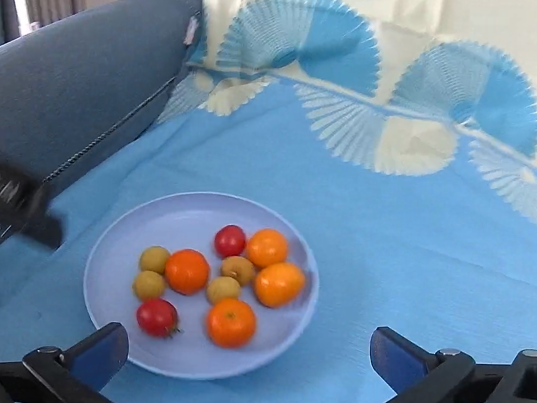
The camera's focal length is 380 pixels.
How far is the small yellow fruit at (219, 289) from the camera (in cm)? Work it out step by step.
Real span ~ 2.7 cm
Edges: (206, 293), (239, 284)
Span in the image = sqrt((239 - 206)**2 + (293 - 284)**2) = 34 px
Distance from the camera = focal length * real span / span in the image = 380 * 2.7 / 34 = 30.2 cm
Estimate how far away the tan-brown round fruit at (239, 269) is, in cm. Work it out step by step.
Real span ~ 2.9 cm
Edges: (223, 260), (253, 277)
Span in the image = sqrt((253 - 223)**2 + (277 - 260)**2) = 34 px
Distance from the camera = focal length * real span / span in the image = 380 * 2.9 / 34 = 32.4 cm
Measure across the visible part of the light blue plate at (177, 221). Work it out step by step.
Real span ~ 19.0 cm
Edges: (83, 285), (318, 285)
Span in the image = 318 - 83 = 235 px
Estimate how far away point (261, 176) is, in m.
0.424
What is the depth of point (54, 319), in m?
0.278
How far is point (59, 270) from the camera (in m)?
0.313
